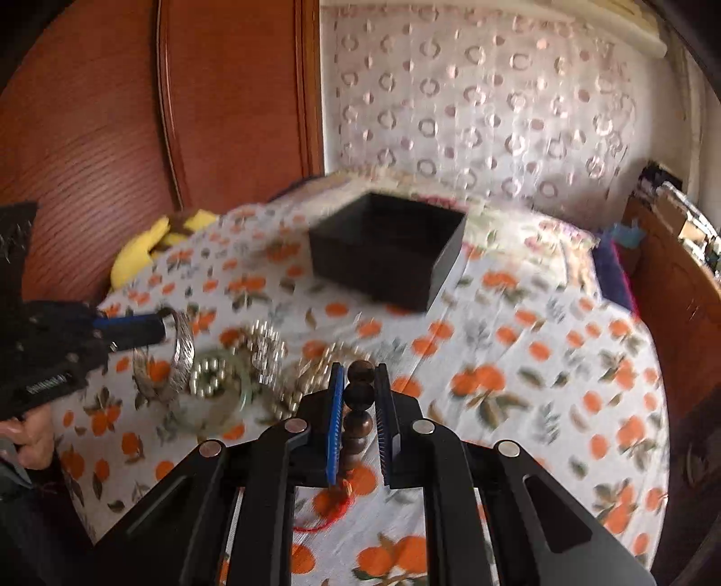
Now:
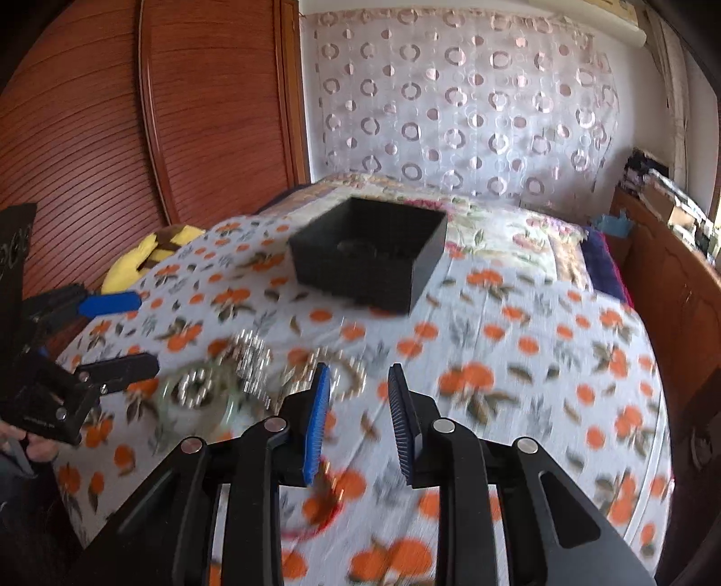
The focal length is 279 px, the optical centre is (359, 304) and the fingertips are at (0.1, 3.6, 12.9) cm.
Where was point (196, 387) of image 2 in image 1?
[208, 377]
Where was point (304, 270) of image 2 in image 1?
[321, 262]
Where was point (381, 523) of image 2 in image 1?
[390, 520]
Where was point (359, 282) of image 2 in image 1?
[377, 278]
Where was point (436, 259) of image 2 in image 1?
[454, 259]
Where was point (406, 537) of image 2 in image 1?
[413, 535]
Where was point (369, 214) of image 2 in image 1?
[388, 210]
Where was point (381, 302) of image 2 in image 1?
[398, 299]
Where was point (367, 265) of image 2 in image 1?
[384, 261]
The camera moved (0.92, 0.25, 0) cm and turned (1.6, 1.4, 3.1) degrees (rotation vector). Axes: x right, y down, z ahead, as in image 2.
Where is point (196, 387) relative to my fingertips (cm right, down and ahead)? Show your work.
In image 1: (208, 377)
Lens distortion: too large to triangulate
Estimated depth ≈ 18.7 cm
Right of the camera ≈ -13.0 cm
Down from the camera ≈ 6.7 cm
From the fingertips = (right, down, depth) - fingertips = (-13.0, 6.7, 18.7) - (0.1, 3.6, 12.9) = (-13.1, 3.1, 5.8) cm
If I closed now, would that point be between the fingertips? no
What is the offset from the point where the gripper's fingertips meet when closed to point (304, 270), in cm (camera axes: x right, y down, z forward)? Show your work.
In image 1: (321, 262)
Lens distortion: small
With the camera's turn undone = (321, 262) rotated by (-1.6, -1.4, -3.1) degrees = (312, 272)
Shift in x = 312 - 304 = 8 px, too small to triangulate
Estimated depth ≈ 27.3 cm
Right of the camera = (x - centre x) · depth / focal length = (304 - 359) · 27.3 / 279 = -5.4 cm
Down from the camera = (y - centre y) · depth / focal length = (270 - 304) · 27.3 / 279 = -3.3 cm
From the fingertips = (right, down, depth) - fingertips = (-5.4, -3.3, 27.3) - (0.1, 3.6, 12.9) = (-5.5, -6.9, 14.4) cm
If I closed now, would that point be between the fingertips? no
